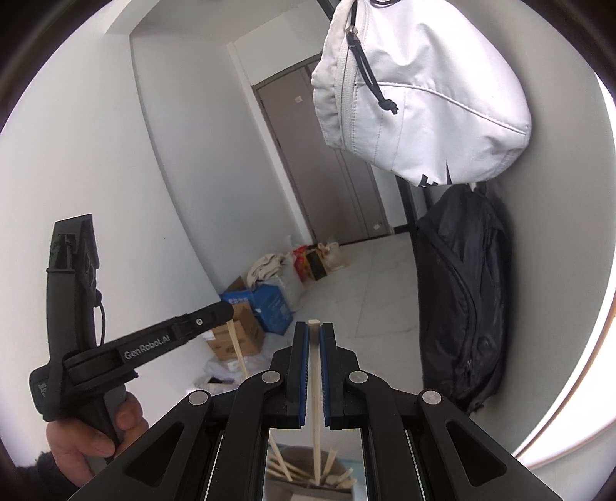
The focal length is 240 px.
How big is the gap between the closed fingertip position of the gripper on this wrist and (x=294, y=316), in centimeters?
151.3

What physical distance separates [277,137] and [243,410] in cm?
258.8

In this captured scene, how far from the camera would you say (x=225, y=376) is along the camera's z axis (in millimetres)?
1088

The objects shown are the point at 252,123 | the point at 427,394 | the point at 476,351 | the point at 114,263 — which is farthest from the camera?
the point at 252,123

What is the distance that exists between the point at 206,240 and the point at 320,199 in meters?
1.389

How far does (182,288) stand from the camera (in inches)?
44.24

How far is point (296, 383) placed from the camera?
7.7 centimetres

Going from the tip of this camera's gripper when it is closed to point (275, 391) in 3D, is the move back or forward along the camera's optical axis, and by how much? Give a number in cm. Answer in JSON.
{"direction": "back", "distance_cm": 5.6}

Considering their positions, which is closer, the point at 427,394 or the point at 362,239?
the point at 427,394

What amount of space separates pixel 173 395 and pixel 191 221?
3.249 feet

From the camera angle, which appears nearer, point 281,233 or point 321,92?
point 321,92

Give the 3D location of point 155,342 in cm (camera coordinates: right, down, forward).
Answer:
(-8.8, 4.1, 10.4)

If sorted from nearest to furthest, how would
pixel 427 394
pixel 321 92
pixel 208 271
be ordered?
pixel 427 394, pixel 321 92, pixel 208 271

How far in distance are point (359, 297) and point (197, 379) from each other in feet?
3.644

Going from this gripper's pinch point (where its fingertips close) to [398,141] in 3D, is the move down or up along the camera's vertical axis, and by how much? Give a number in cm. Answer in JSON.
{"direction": "up", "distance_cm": 16.0}

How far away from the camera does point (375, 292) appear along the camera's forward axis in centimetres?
152.0

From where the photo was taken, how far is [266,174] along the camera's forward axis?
214.0 centimetres

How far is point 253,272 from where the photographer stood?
149.5cm

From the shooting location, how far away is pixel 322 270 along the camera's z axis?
1999 mm

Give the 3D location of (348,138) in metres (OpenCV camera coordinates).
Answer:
(0.035, -0.135, 0.221)

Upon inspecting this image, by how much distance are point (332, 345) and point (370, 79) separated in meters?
0.186

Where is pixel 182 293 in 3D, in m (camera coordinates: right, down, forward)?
(-0.704, 0.139, 1.114)

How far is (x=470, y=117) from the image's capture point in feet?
0.461

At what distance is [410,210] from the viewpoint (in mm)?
766

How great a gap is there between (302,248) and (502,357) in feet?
5.916

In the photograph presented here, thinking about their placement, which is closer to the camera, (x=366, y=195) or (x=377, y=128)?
(x=377, y=128)

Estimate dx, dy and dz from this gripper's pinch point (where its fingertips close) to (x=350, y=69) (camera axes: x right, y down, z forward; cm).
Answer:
(2.7, -19.2, 0.8)
